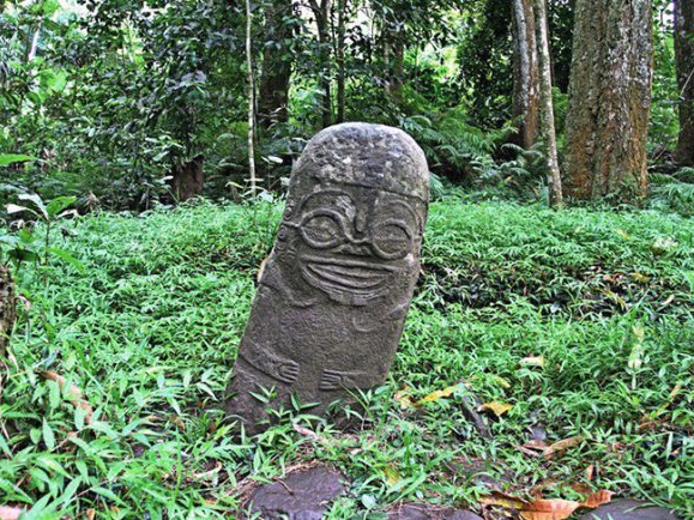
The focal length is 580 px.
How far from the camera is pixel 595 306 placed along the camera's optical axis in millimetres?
4131

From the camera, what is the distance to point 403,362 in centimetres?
325

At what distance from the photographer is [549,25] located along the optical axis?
11237 millimetres

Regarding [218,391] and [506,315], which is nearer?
[218,391]

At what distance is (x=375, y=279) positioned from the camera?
104 inches

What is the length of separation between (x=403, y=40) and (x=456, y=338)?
4.56 metres

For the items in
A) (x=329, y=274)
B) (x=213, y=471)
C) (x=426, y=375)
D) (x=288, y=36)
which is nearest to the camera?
(x=213, y=471)

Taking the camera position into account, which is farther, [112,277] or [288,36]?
[288,36]

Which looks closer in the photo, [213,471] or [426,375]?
[213,471]

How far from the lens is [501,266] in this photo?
4549 millimetres

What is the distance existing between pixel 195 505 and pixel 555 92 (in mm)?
9524

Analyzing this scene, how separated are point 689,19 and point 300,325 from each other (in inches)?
365

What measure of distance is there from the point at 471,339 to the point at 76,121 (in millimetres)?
5187

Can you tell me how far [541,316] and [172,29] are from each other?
4363mm

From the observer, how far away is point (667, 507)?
2.11 m

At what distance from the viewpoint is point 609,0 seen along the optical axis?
6.33m

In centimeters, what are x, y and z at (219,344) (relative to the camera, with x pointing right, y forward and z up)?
(-70, 318, -46)

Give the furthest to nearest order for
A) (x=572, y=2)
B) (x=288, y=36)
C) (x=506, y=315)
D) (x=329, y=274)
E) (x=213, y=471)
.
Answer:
(x=572, y=2) > (x=288, y=36) > (x=506, y=315) > (x=329, y=274) > (x=213, y=471)

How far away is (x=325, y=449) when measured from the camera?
242 centimetres

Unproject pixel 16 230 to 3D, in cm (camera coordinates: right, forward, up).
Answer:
(-285, 498, 25)

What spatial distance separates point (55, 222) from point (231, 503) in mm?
3958

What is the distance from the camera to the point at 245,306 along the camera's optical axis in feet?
11.9

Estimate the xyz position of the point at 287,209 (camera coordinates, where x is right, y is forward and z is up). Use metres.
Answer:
(-0.27, 2.63, 0.23)
